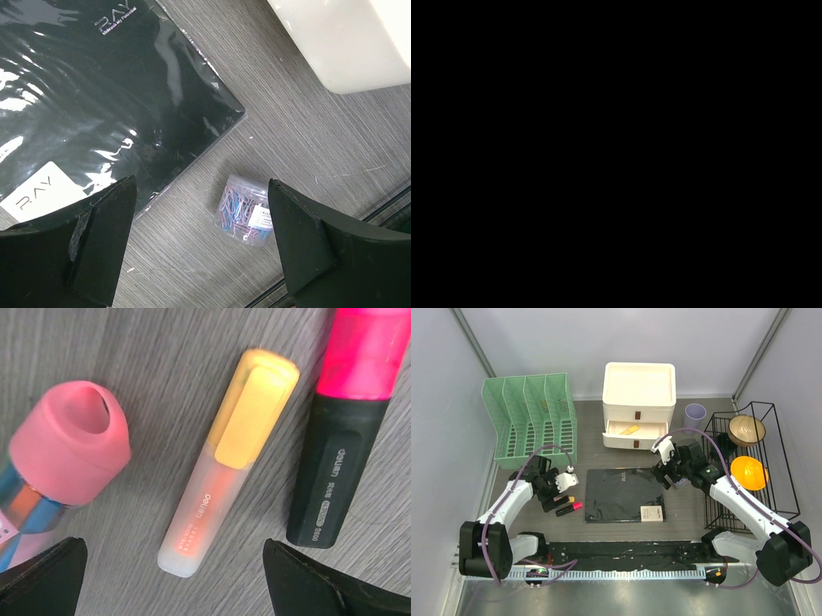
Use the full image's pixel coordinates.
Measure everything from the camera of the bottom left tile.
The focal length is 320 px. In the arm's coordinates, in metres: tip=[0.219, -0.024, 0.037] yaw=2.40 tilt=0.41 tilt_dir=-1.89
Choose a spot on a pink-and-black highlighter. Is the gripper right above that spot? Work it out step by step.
Pink-and-black highlighter: at (344, 431)
Where the gripper would land: (178, 530)
Offset right in the picture ≈ 0.065 m
Offset up in the picture ≈ 0.054 m
Picture right, in the arm's axes = (cos(yaw), sin(yaw)) = (cos(2.40), sin(2.40)) = (-0.737, 0.675)
Picture up, in the arm's axes = (-sin(yaw), cos(yaw)) = (-0.675, -0.737)
Move = offset right * picture right + offset up * picture up = 0.065 * (-0.737, 0.675) + 0.054 * (-0.675, -0.737) = (-0.084, 0.004) m
Goal = tip + move = (0.219, -0.024) + (-0.084, 0.004) = (0.135, -0.020) m
Distance to move = sqrt((-0.084)^2 + 0.004^2) = 0.084 m
Lined up (within 0.02 m)? 0.084 >= 0.02, so no
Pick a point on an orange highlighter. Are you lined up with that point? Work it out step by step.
Orange highlighter: at (229, 471)
Where the gripper would land: (178, 530)
Offset right in the picture ≈ 0.023 m
Offset up in the picture ≈ 0.034 m
Picture right, in the arm's axes = (cos(yaw), sin(yaw)) = (cos(2.40), sin(2.40)) = (-0.737, 0.675)
Picture up, in the arm's axes = (-sin(yaw), cos(yaw)) = (-0.675, -0.737)
Move = offset right * picture right + offset up * picture up = 0.023 * (-0.737, 0.675) + 0.034 * (-0.675, -0.737) = (-0.040, -0.010) m
Goal = tip + move = (0.219, -0.024) + (-0.040, -0.010) = (0.179, -0.034) m
Distance to move = sqrt((-0.040)^2 + (-0.010)^2) = 0.041 m
Lined up (within 0.02 m)? 0.041 >= 0.02, so no
